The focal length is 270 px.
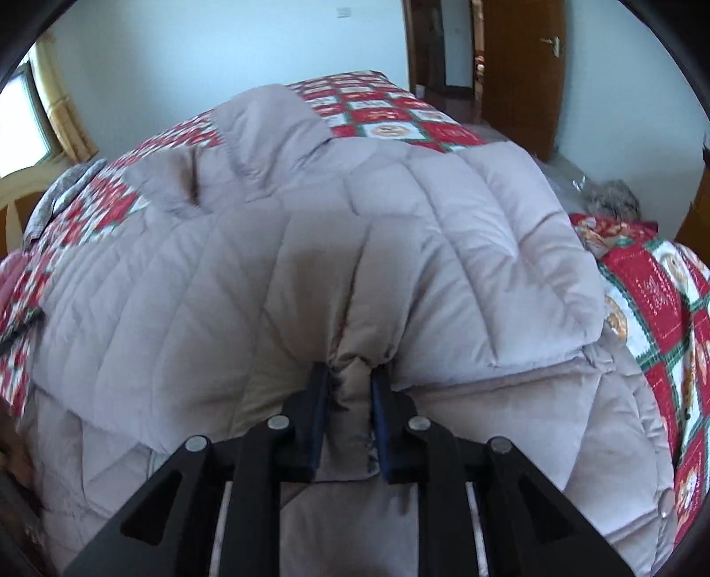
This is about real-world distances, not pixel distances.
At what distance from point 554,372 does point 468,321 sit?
4.9 centimetres

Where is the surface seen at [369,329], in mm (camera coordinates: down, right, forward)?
(11, 9, 105)

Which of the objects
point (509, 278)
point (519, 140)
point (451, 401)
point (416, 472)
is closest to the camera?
point (416, 472)

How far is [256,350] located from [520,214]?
6.52 inches

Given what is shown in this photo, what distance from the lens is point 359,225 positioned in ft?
0.459

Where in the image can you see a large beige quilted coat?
[355,200]

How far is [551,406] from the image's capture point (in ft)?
0.261

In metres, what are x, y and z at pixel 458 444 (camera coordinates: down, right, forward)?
(0.040, 0.031, 0.064)

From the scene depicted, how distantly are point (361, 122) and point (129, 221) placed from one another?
35.4cm

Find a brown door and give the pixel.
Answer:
[518, 67]

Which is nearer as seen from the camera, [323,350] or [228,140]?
[323,350]

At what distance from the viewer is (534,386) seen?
0.295 ft

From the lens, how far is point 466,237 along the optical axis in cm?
13.4

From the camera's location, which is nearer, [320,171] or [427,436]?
[427,436]

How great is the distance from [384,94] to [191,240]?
0.550 metres

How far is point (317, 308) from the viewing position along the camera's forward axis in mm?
118

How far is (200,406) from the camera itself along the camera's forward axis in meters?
0.102

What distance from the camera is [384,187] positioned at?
0.172 meters

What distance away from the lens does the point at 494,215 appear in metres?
0.139
